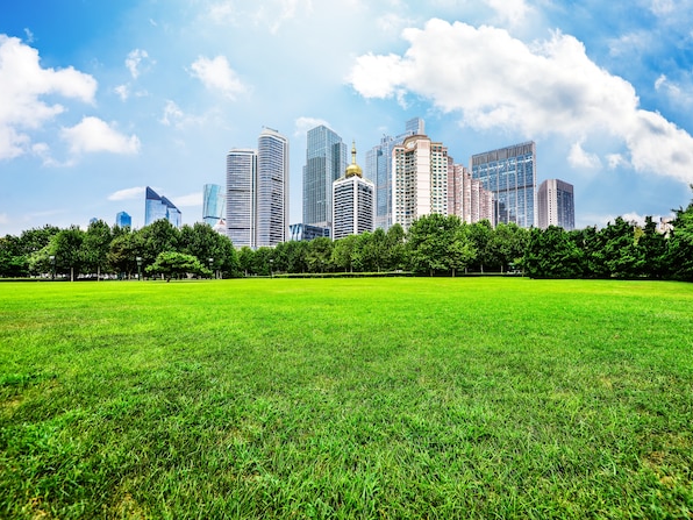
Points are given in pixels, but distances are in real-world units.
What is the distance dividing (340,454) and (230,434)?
0.93 m

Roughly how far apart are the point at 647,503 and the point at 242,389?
3337mm

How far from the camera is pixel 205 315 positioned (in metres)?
9.53

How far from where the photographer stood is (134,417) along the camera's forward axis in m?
2.97

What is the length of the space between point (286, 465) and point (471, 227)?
68.2m

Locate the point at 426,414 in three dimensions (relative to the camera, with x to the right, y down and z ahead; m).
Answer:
(0.72, 1.40, 3.02)

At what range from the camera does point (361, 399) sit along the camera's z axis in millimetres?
3365

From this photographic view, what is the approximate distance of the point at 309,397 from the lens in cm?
340

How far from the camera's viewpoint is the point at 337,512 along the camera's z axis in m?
1.84

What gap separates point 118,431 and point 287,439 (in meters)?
1.39

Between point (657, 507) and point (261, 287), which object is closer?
point (657, 507)

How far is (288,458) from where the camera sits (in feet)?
7.64

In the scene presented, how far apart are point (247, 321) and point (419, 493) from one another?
7128mm

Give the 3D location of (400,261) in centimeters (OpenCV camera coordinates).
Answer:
(1086, 30, 6720)

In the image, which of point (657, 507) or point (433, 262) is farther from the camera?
point (433, 262)

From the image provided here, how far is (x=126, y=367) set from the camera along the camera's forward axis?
14.6 ft

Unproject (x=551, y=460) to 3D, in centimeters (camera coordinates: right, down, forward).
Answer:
(142, 139, 233)

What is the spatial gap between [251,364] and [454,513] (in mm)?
3342

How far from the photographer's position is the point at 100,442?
8.24 feet

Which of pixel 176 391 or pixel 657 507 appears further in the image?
pixel 176 391

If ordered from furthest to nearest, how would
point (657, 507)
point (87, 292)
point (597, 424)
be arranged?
point (87, 292) → point (597, 424) → point (657, 507)

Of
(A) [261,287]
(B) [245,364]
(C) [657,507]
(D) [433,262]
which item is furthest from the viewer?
(D) [433,262]

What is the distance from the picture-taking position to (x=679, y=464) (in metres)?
2.30
